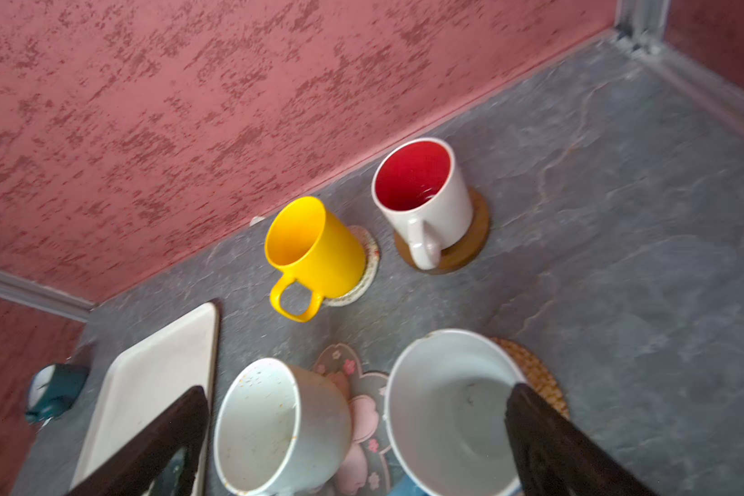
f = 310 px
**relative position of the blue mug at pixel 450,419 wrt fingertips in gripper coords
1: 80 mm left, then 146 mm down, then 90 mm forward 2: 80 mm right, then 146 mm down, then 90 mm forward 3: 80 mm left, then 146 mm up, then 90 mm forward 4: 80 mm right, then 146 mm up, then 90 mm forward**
2

